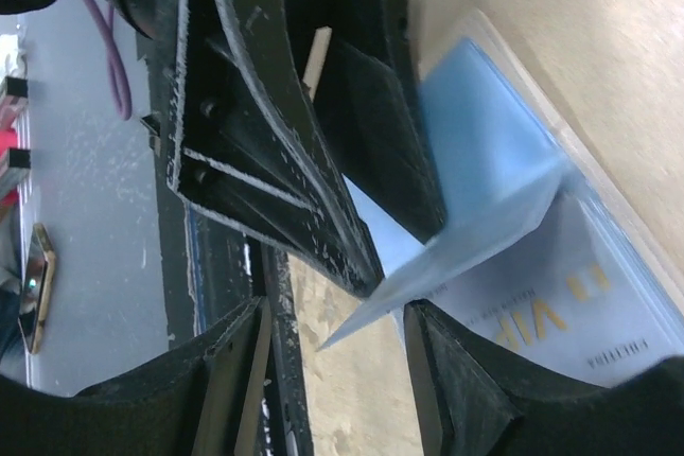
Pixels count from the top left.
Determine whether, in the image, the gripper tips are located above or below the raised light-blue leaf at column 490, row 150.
In the image, the gripper tips are below the raised light-blue leaf at column 490, row 150.
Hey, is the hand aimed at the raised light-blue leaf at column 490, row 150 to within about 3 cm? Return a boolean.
False
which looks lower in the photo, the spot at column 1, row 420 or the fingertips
In the photo, the spot at column 1, row 420 appears lower than the fingertips.
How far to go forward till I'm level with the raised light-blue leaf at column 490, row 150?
5.4 cm in the pointing direction.
